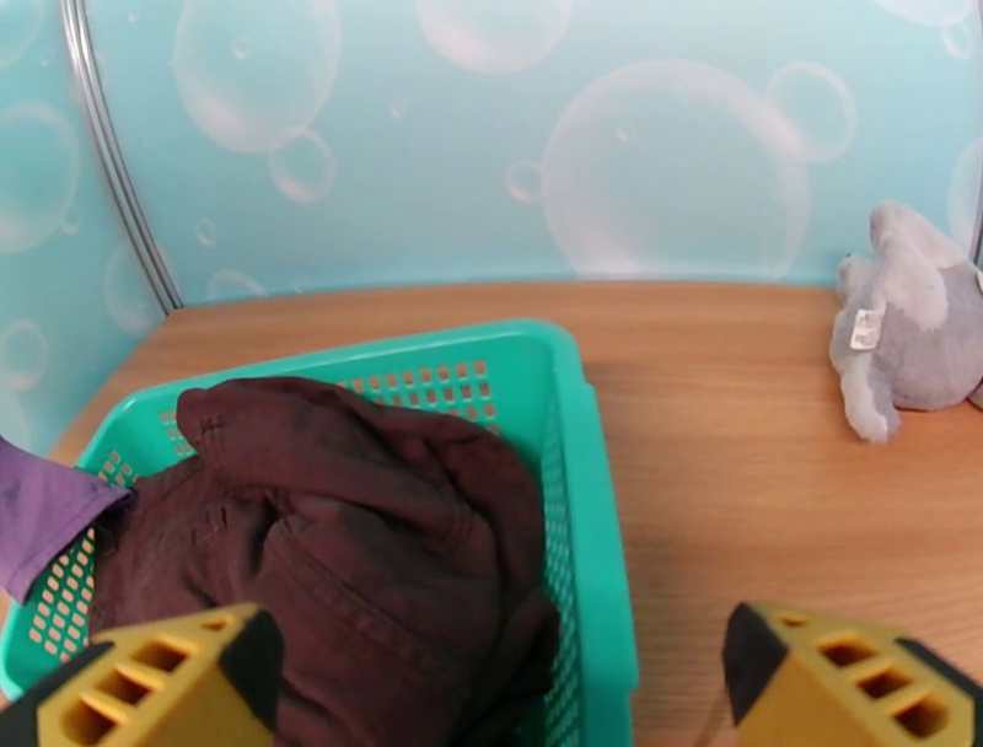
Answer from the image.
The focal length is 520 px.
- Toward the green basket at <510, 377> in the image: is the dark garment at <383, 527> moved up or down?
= up
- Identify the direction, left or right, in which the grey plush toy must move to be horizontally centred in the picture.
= left
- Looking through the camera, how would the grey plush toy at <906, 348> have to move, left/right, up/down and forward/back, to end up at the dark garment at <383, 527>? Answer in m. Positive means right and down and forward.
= (-0.304, 0.084, -0.038)
